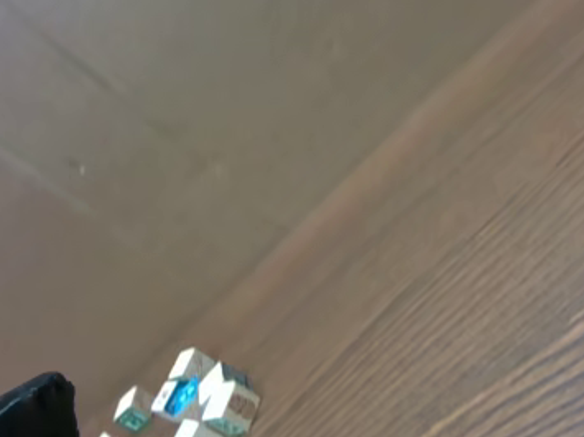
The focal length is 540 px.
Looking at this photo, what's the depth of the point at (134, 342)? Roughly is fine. about 29 inches
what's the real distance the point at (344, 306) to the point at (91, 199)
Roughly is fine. about 14 inches
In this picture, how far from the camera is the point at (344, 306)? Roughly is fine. about 17 inches
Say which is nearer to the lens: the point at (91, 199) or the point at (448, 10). the point at (448, 10)
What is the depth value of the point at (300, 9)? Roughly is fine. about 21 inches
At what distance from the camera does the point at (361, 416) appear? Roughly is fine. about 13 inches
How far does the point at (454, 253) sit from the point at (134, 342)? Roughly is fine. about 20 inches
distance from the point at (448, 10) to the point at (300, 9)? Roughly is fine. about 6 inches
